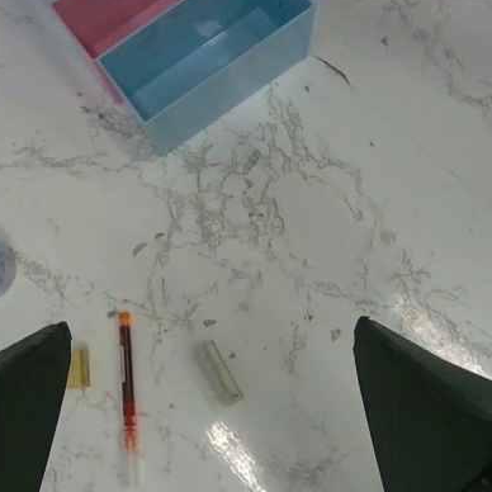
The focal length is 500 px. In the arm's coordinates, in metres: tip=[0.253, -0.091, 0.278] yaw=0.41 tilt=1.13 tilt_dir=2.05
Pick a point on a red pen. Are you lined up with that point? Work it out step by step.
Red pen: at (124, 320)
Where the gripper would land if lowered vertically: (266, 372)
Error right in the picture ≈ -0.118 m
Error up in the picture ≈ 0.045 m
Picture right, in the arm's axes = (cos(yaw), sin(yaw)) = (cos(0.41), sin(0.41)) = (0.917, 0.399)
Picture up, in the arm's axes = (-sin(yaw), cos(yaw)) = (-0.399, 0.917)
Move = error right × picture right + error up × picture up = -0.118 × (0.917, 0.399) + 0.045 × (-0.399, 0.917) = (-0.126, -0.006) m
New position = tip + move = (0.253, -0.091) + (-0.126, -0.006) = (0.127, -0.097) m
Length of the move = √((-0.126)² + (-0.006)²) = 0.126 m
Lined up (within 0.02 m)? 0.126 ≥ 0.02, so no
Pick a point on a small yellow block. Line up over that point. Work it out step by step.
Small yellow block: at (83, 379)
Where the gripper would land if lowered vertically: (266, 372)
Error right in the picture ≈ -0.149 m
Error up in the picture ≈ -0.005 m
Picture right, in the arm's axes = (cos(yaw), sin(yaw)) = (cos(0.41), sin(0.41)) = (0.917, 0.399)
Picture up, in the arm's axes = (-sin(yaw), cos(yaw)) = (-0.399, 0.917)
Move = error right × picture right + error up × picture up = -0.149 × (0.917, 0.399) + (-0.005) × (-0.399, 0.917) = (-0.135, -0.064) m
New position = tip + move = (0.253, -0.091) + (-0.135, -0.064) = (0.118, -0.155) m
Length of the move = √((-0.135)² + (-0.064)²) = 0.149 m
Lined up before the move (within 0.02 m)? 0.149 ≥ 0.02, so no
